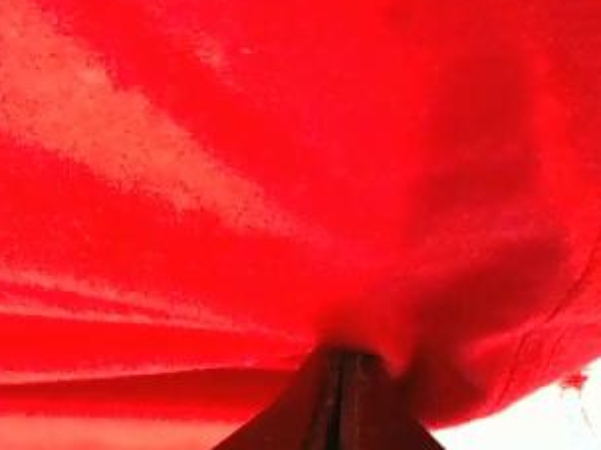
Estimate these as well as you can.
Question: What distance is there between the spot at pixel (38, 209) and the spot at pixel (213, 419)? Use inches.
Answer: 2.6

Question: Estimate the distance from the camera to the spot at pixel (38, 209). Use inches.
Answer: 4.1

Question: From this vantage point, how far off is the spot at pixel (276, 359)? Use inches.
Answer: 5.3

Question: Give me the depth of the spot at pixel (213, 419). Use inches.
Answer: 6.1

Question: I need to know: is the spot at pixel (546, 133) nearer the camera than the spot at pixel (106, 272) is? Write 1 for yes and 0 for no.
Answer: 1

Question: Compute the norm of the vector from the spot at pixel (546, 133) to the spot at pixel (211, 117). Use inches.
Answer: 1.5

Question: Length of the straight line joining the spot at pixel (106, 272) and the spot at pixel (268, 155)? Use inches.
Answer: 1.3

